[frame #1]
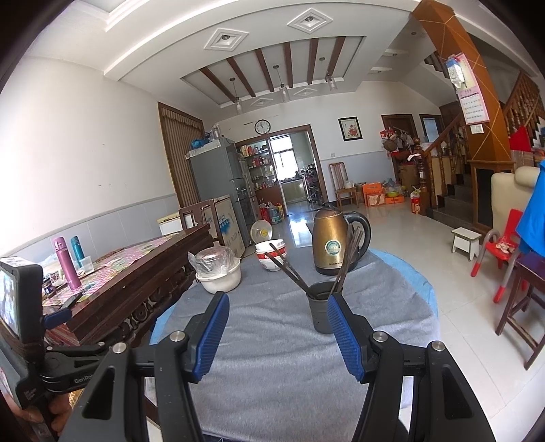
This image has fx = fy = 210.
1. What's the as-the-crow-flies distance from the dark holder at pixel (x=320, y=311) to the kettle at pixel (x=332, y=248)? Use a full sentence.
In the real scene, the dark holder at pixel (x=320, y=311) and the kettle at pixel (x=332, y=248) are separated by 0.28 m, point to point.
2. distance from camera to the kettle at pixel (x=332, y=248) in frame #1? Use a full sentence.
Seen from the camera, the kettle at pixel (x=332, y=248) in frame #1 lies at a depth of 0.65 m.
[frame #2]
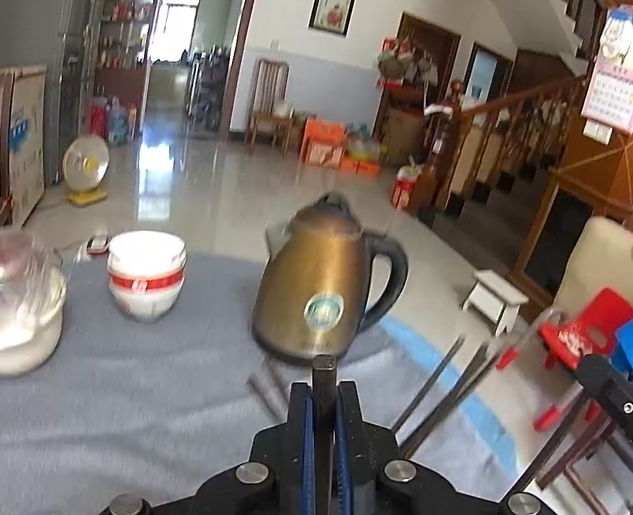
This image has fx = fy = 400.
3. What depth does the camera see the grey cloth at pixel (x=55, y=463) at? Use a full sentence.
The grey cloth at pixel (x=55, y=463) appears at a camera distance of 0.32 m.
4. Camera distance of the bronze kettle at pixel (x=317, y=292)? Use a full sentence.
The photo places the bronze kettle at pixel (x=317, y=292) at a depth of 0.52 m.
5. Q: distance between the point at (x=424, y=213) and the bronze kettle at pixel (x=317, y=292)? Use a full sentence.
The straight-line distance between the point at (x=424, y=213) and the bronze kettle at pixel (x=317, y=292) is 2.93 m.
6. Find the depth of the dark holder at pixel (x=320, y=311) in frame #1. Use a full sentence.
The photo places the dark holder at pixel (x=320, y=311) in frame #1 at a depth of 0.41 m.
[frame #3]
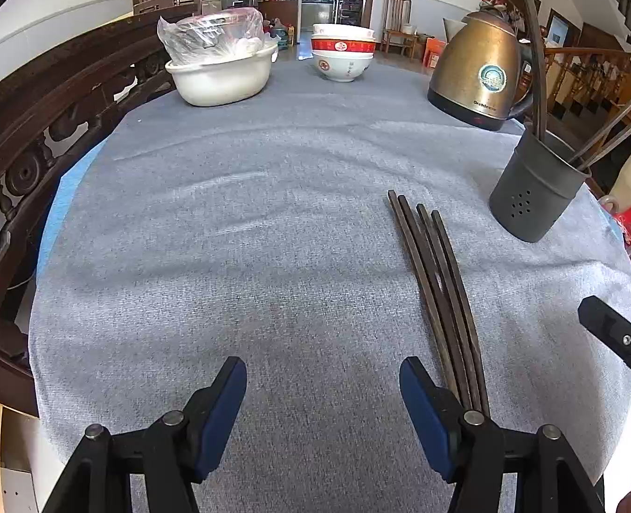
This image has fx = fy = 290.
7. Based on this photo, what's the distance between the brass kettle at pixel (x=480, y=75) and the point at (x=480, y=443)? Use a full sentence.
The Euclidean distance from the brass kettle at pixel (x=480, y=75) to the point at (x=480, y=443) measures 0.50 m.
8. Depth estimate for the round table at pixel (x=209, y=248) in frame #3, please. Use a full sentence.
From the lens, the round table at pixel (x=209, y=248) in frame #3 is about 0.21 m away.
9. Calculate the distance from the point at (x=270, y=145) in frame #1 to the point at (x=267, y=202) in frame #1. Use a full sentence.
The distance from the point at (x=270, y=145) in frame #1 to the point at (x=267, y=202) in frame #1 is 1.41 m.
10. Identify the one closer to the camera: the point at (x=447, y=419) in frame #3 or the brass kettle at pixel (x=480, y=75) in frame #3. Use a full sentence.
The point at (x=447, y=419) in frame #3 and the brass kettle at pixel (x=480, y=75) in frame #3 differ in depth, and the closer of them is the point at (x=447, y=419) in frame #3.
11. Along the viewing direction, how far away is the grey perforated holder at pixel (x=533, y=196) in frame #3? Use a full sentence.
The photo places the grey perforated holder at pixel (x=533, y=196) in frame #3 at a depth of 0.20 m.
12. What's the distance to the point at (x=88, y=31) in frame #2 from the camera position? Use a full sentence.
The camera is separated from the point at (x=88, y=31) in frame #2 by 2.62 m.
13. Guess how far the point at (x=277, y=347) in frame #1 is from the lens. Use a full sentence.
The distance from the camera to the point at (x=277, y=347) in frame #1 is 0.43 m.
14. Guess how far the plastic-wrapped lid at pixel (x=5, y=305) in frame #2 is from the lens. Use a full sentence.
The plastic-wrapped lid at pixel (x=5, y=305) in frame #2 is at a depth of 0.36 m.
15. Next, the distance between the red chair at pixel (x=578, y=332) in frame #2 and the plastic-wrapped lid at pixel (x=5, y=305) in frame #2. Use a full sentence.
Taking depth into account, the red chair at pixel (x=578, y=332) in frame #2 and the plastic-wrapped lid at pixel (x=5, y=305) in frame #2 are 1.91 m apart.
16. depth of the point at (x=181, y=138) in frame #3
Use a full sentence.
The estimated depth of the point at (x=181, y=138) in frame #3 from the camera is 0.33 m.
